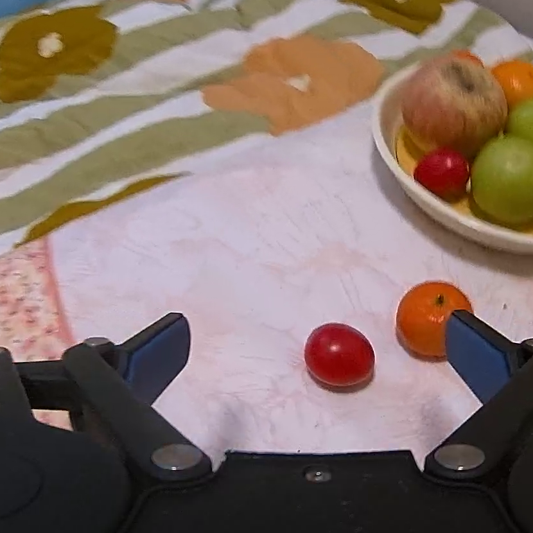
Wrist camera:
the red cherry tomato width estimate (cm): 3.4
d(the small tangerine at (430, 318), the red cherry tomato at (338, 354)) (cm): 4.7
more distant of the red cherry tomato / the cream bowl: cream bowl
